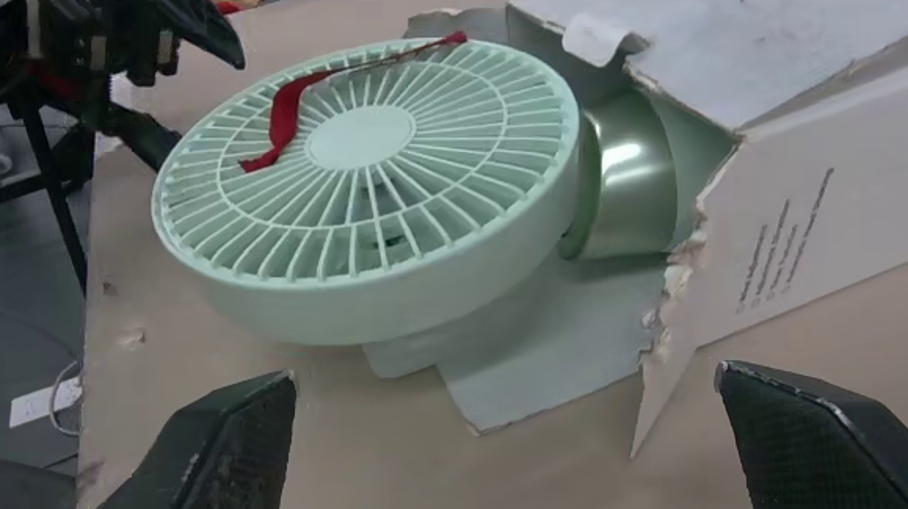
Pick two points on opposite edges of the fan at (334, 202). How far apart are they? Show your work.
Real span ≈ 12.9 cm
Edges: (164, 245), (575, 143)
Apparent span = √((575 - 164)² + (245 - 143)²) = 423 px
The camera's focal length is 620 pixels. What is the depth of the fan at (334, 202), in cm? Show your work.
Distance from the camera = focal length × real span / apparent span = 620 × 12.9 / 423 = 18.9 cm
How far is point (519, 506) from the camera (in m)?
0.192
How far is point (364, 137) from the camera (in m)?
0.215
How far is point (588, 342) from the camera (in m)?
0.237
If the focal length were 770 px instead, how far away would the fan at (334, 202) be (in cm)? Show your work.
Distance from the camera = focal length × real span / apparent span = 770 × 12.9 / 423 = 23.5 cm
